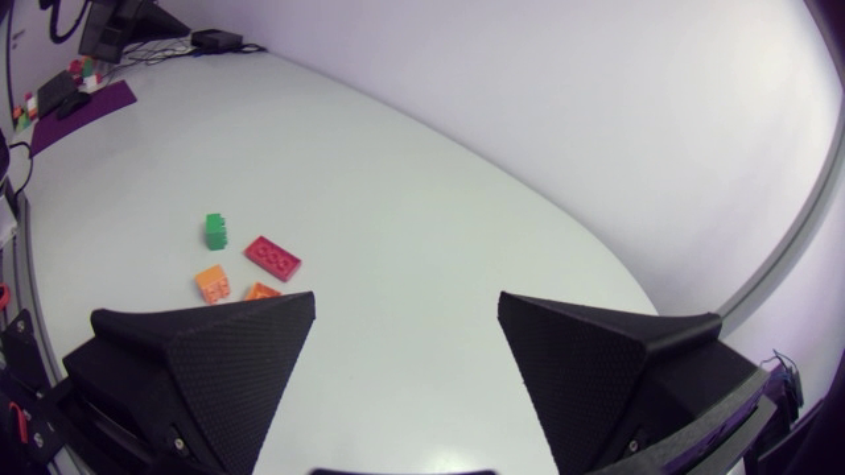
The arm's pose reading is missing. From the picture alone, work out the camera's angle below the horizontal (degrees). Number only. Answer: 41
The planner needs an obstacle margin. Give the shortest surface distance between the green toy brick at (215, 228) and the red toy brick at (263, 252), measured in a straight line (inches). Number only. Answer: 1
